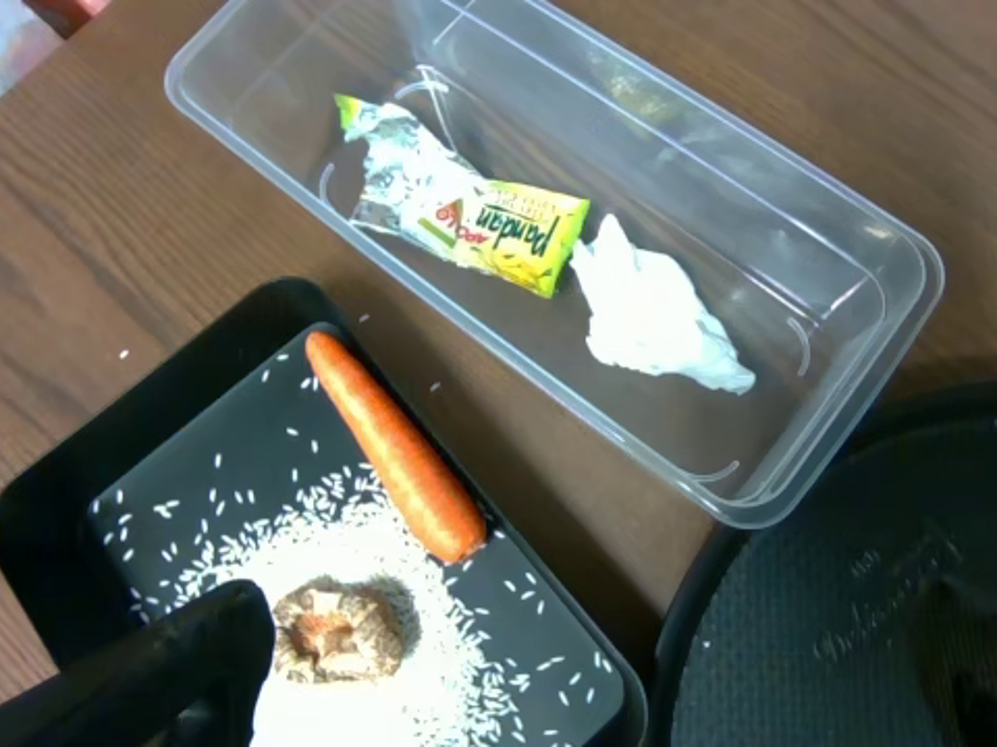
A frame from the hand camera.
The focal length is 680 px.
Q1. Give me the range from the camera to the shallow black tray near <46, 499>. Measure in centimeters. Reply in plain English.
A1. In camera coordinates, the shallow black tray near <46, 499> has a depth of 32.4 centimeters.

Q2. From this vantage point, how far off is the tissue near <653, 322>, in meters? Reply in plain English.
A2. In this image, the depth of the tissue near <653, 322> is roughly 0.316 meters.

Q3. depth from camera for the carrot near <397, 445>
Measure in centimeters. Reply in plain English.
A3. The estimated depth of the carrot near <397, 445> from the camera is 31.8 centimeters.

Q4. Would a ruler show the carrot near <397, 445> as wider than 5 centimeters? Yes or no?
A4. No.

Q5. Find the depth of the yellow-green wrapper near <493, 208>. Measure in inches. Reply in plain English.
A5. The estimated depth of the yellow-green wrapper near <493, 208> from the camera is 13.8 inches.

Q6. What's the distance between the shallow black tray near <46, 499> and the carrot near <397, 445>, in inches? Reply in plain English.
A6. The distance of the shallow black tray near <46, 499> from the carrot near <397, 445> is about 6.9 inches.

